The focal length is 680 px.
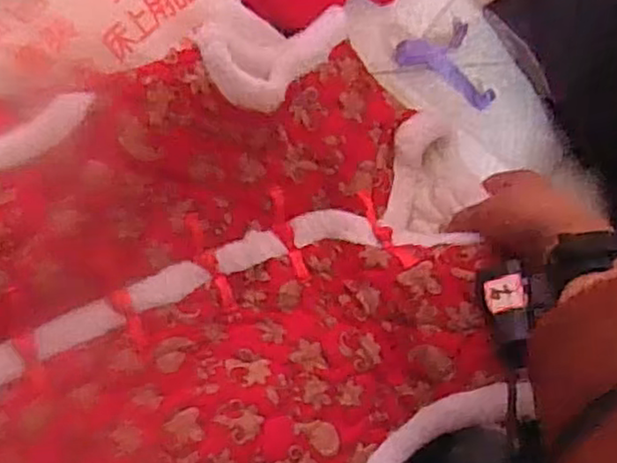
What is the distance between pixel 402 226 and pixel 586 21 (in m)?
0.284

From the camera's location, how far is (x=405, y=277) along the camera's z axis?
549mm

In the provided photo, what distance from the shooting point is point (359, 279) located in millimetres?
572

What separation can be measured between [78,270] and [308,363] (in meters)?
0.196

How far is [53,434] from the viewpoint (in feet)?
1.582

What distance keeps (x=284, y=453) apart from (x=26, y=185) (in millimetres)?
280

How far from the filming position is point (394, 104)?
2.106 ft

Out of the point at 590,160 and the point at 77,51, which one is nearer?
the point at 77,51

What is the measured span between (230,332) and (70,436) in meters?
0.151

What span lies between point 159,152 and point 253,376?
0.618 feet

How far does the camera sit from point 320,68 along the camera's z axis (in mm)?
600

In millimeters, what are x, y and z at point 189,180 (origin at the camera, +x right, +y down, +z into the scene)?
(-95, -38, 541)

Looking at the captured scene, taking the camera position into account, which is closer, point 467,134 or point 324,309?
point 324,309

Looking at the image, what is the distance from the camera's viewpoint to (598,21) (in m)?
0.699

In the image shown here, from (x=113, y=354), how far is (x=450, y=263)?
0.272 metres

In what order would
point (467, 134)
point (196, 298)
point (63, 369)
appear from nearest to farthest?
1. point (63, 369)
2. point (196, 298)
3. point (467, 134)

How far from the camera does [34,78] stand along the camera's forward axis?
506 millimetres

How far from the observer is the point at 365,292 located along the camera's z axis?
1.858 feet

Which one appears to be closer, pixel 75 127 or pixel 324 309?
pixel 75 127

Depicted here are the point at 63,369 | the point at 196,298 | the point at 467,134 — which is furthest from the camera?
the point at 467,134

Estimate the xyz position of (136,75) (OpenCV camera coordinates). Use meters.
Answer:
(-0.127, -0.110, 0.506)

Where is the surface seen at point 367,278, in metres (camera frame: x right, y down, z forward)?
(0.047, 0.041, 0.570)

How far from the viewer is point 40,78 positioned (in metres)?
0.506
